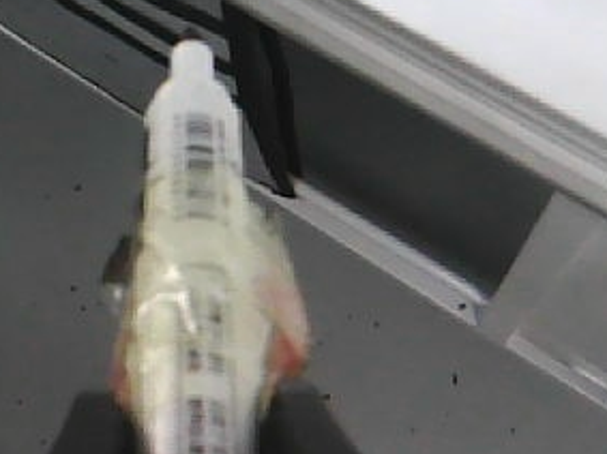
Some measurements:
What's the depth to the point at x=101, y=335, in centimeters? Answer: 109 cm
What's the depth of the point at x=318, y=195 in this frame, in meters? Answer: 0.65 m
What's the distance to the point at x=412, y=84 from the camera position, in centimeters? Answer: 28 cm
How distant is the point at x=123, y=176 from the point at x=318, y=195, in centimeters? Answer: 53 cm
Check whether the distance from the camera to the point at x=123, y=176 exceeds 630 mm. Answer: yes
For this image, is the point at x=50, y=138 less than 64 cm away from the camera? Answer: no
